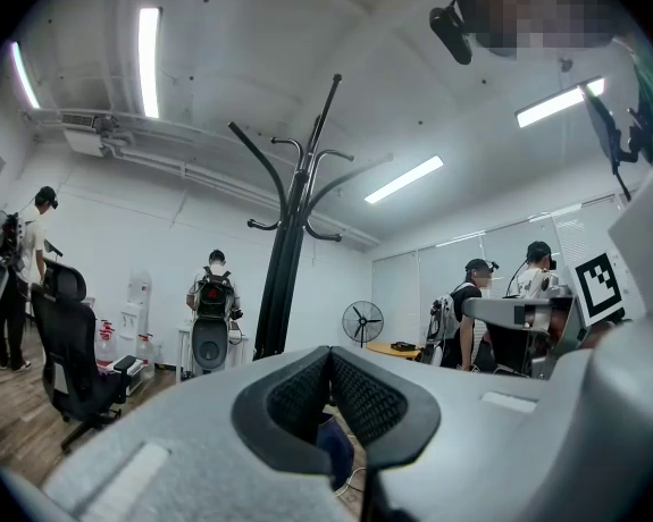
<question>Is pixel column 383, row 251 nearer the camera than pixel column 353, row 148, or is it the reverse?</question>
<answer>pixel column 353, row 148</answer>
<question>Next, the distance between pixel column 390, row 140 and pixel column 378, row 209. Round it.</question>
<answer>1.5 m</answer>
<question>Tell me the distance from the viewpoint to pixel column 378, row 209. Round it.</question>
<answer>3.6 m</answer>
